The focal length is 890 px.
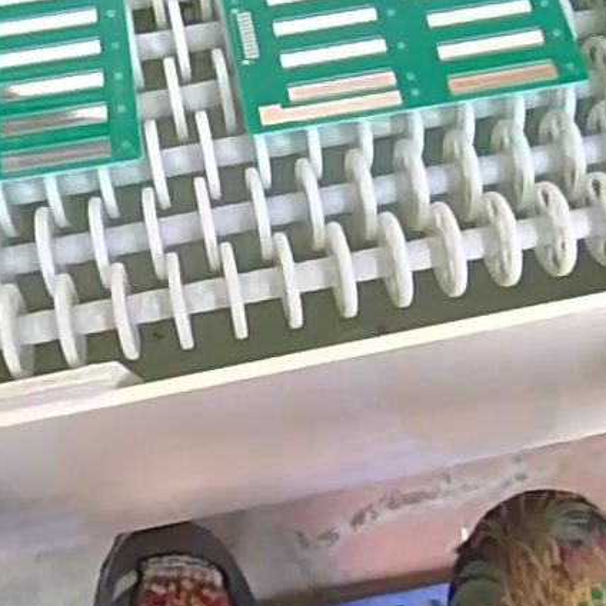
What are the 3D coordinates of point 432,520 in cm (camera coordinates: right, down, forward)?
(17.7, 30.0, 128.0)

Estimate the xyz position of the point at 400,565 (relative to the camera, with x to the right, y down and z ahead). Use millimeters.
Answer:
(131, 355, 1259)

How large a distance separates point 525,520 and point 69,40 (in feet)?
1.670

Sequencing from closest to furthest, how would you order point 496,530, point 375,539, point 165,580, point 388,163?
point 388,163 → point 165,580 → point 496,530 → point 375,539

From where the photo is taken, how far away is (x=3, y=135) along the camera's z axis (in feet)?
1.298

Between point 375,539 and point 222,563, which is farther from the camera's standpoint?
point 375,539

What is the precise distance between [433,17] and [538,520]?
0.429m

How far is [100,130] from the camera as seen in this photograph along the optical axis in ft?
1.298

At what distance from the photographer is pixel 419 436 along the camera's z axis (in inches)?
27.74

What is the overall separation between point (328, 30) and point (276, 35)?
25 mm

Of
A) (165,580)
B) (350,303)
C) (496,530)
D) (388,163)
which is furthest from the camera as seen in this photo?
(496,530)

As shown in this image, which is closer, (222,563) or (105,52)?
(105,52)

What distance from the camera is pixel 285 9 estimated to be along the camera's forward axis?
42.5cm

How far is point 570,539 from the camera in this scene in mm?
684

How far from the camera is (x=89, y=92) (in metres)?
0.405

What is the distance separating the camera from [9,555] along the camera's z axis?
127.8cm

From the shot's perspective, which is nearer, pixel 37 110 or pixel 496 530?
pixel 37 110

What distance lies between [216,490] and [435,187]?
1.275 feet

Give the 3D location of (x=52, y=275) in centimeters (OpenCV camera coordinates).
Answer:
(-10.9, -1.2, 38.2)

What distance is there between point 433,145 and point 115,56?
15.7 centimetres

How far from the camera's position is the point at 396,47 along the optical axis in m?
0.415

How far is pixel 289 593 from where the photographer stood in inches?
48.05

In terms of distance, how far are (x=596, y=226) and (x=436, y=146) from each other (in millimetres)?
81
